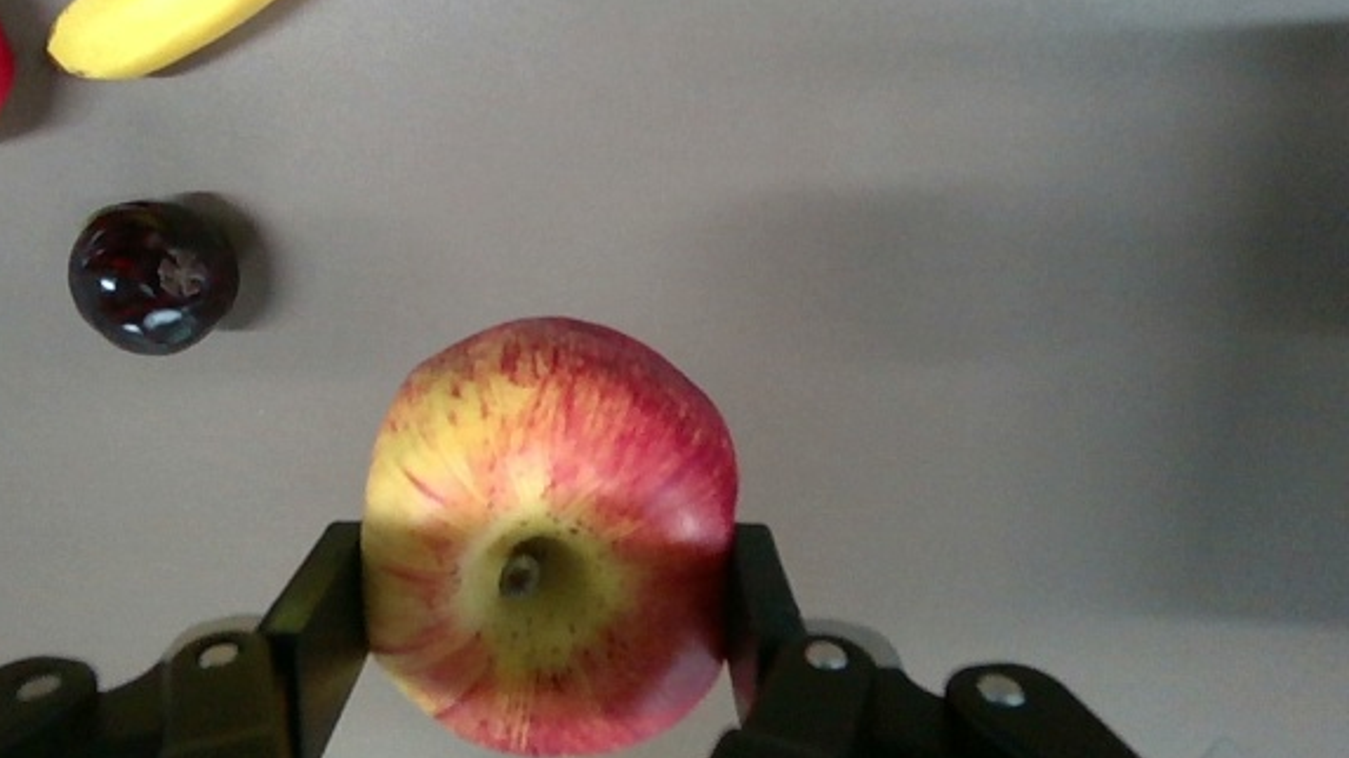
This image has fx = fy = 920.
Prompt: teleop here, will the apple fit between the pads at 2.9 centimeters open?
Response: no

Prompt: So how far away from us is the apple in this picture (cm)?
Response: roughly 14.3 centimeters

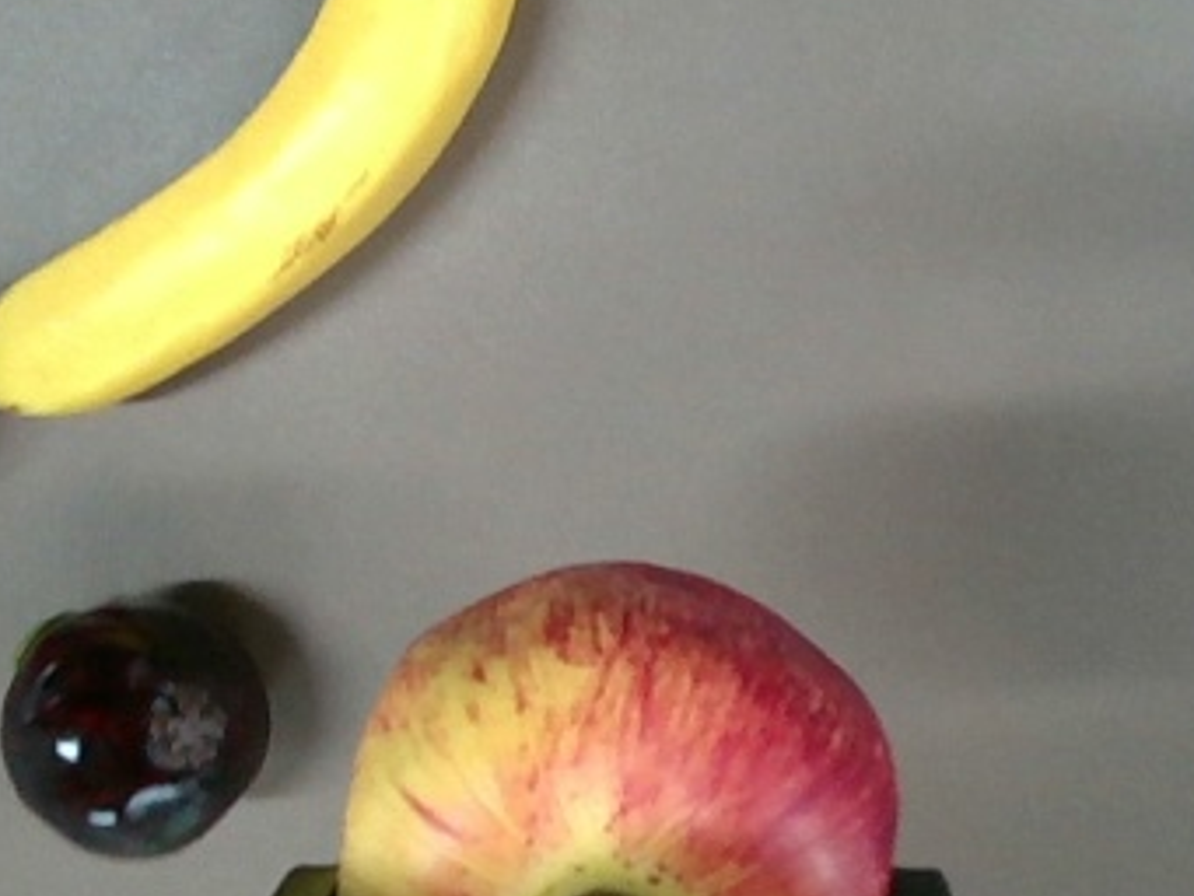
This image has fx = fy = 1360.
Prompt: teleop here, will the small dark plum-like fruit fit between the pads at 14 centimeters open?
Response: yes

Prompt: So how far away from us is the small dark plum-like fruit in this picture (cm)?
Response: roughly 31.0 centimeters

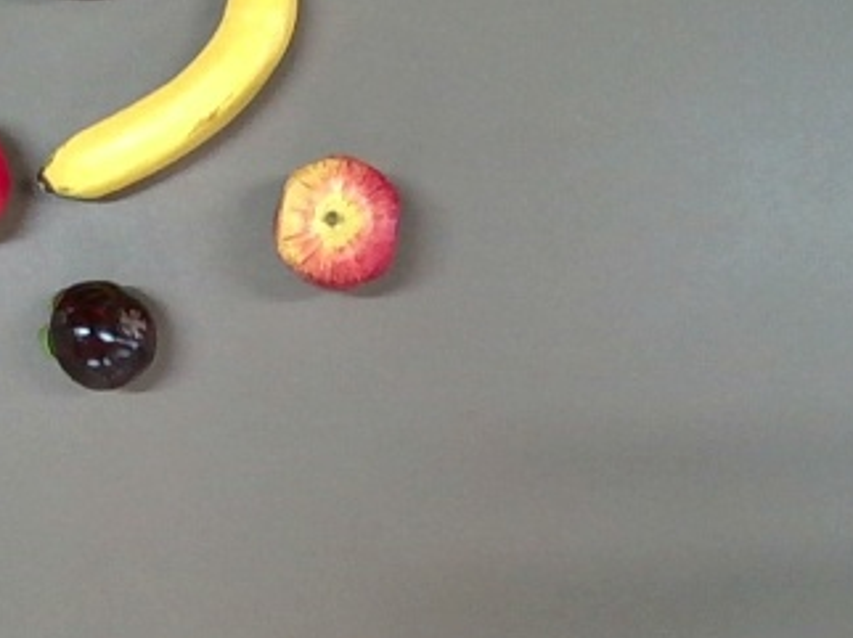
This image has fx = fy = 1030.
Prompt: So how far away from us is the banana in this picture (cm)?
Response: roughly 54.9 centimeters

